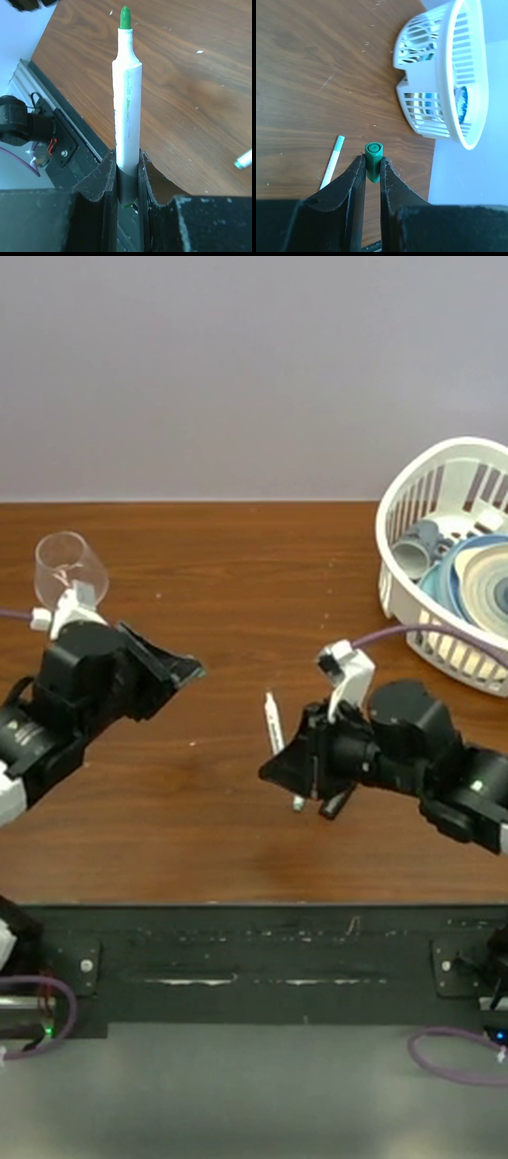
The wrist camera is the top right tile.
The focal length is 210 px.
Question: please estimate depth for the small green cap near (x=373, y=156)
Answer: 133 mm

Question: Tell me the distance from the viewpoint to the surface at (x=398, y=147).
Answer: 568 mm

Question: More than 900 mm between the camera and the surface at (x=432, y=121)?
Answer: no

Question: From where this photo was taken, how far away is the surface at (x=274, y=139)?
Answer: 300 mm

